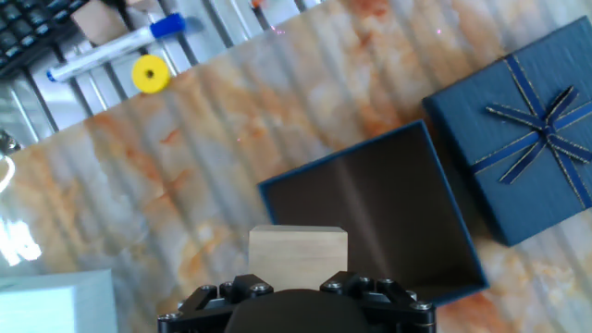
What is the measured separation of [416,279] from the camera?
0.405 meters

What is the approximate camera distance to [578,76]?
1.178 feet

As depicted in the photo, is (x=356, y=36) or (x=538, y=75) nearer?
(x=538, y=75)

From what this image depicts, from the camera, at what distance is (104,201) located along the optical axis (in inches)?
16.72

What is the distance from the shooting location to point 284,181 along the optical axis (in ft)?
1.344

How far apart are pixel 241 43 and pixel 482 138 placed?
24.1cm

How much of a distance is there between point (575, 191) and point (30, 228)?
0.522 m

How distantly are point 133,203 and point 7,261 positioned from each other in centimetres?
14.9

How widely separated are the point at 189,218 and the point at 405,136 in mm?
228

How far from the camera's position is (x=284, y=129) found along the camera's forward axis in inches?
16.18

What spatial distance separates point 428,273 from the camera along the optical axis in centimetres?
40.4

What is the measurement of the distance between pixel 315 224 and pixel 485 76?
203mm

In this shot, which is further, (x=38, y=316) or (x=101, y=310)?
(x=101, y=310)

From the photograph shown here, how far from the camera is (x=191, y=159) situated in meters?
0.418

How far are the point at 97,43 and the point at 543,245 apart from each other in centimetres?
47.0

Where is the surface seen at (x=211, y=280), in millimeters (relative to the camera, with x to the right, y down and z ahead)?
(-89, 109, 421)

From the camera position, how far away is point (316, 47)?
40.5cm

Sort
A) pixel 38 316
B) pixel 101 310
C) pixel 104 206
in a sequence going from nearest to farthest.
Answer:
1. pixel 38 316
2. pixel 101 310
3. pixel 104 206

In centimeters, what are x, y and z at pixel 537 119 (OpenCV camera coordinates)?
(20.6, -4.6, 36.2)

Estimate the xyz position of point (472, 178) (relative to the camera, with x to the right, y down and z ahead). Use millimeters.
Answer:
(154, 6, 375)

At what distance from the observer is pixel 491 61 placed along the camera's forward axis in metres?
0.396

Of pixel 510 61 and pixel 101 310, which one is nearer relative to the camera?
pixel 510 61

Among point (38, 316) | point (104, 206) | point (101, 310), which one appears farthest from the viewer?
point (104, 206)
